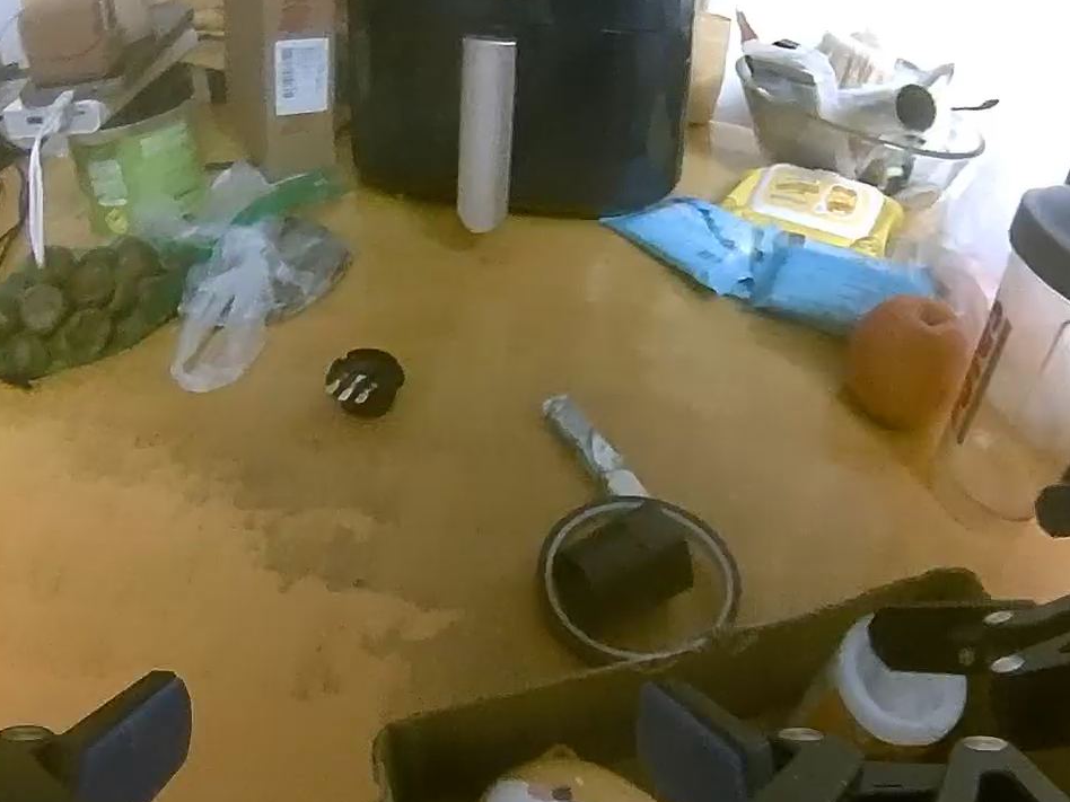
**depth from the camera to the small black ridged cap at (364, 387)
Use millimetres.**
431 mm, roughly.

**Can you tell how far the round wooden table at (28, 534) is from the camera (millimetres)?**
395 mm.

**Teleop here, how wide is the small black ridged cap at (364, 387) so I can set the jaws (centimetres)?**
4.0 cm, roughly.

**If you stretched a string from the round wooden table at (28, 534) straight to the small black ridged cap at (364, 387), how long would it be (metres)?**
Around 0.189 m, point to point.

